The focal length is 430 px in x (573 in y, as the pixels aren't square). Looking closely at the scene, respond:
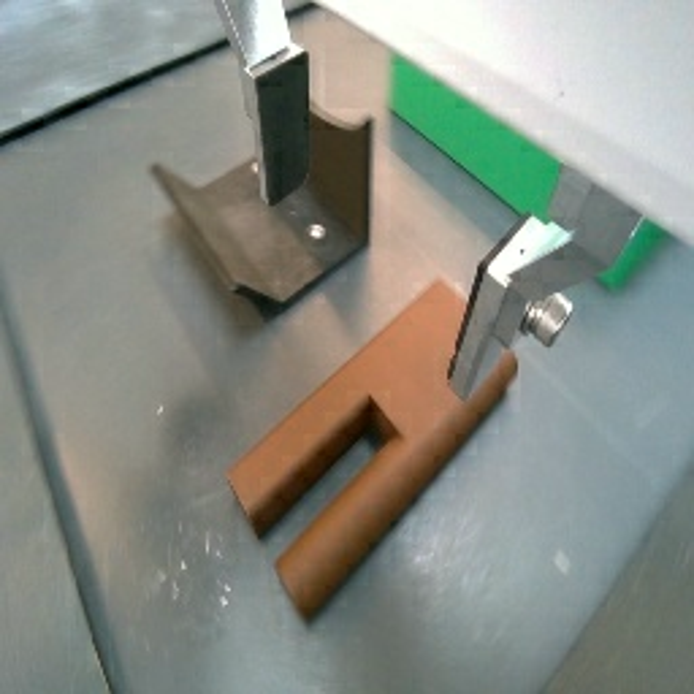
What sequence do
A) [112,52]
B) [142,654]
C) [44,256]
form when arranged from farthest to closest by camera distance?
[112,52]
[44,256]
[142,654]

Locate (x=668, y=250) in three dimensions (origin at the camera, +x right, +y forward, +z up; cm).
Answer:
(23.3, 29.8, 5.3)

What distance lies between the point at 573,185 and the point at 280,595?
6.85 inches

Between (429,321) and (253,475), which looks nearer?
(253,475)

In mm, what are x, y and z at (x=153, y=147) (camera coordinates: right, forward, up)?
(-165, 375, 135)

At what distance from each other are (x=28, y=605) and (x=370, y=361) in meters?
0.174

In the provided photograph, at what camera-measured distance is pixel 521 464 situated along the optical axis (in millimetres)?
226

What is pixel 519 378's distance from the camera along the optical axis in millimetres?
251

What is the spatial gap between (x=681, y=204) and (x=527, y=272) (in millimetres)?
50

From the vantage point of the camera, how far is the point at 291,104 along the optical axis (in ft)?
0.528

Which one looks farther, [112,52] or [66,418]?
[112,52]

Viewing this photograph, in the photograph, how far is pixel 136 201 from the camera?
34.0 cm

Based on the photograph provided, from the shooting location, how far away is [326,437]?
21.1cm

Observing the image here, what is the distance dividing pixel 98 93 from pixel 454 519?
1.427ft

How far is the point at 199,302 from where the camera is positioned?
287 millimetres

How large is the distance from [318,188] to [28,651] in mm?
264

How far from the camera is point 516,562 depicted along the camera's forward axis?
202 mm

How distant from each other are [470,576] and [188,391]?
17.2 centimetres

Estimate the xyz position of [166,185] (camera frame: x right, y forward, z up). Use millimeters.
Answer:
(-117, 288, 84)

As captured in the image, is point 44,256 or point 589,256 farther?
point 44,256

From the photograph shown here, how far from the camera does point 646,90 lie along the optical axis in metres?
0.054

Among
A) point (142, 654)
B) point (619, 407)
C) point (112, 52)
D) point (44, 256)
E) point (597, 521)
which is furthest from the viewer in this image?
point (112, 52)

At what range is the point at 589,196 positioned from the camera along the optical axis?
0.292ft
